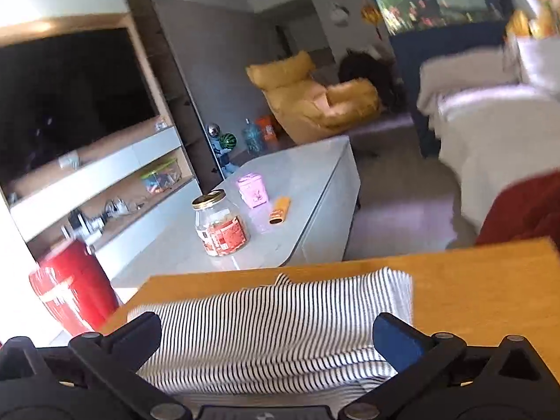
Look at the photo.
Question: Is the jar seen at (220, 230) too wide relative to a 200 mm gripper opening?
Answer: No.

Question: So if the jar seen at (220, 230) were to go to where the pink container seen at (252, 190) is, what's that move in the camera's left/right, up/down and forward/back?
Answer: Right by 64 mm, up by 128 mm and forward by 244 mm.

